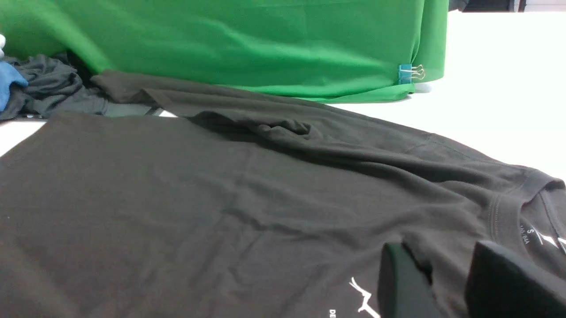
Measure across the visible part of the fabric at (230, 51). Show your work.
Physical size ≈ 76.4 cm
Edges: (9, 51), (445, 51)
Size in the image = 445 − 9 = 436 px
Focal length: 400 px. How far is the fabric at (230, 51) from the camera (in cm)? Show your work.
Depth = focal length × physical size / size in the image = 400 × 76.4 / 436 = 70.1 cm
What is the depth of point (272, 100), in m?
0.667
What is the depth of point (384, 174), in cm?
47.5
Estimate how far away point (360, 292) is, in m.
0.330
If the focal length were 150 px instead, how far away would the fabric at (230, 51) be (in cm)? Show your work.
Depth = focal length × physical size / size in the image = 150 × 76.4 / 436 = 26.3 cm
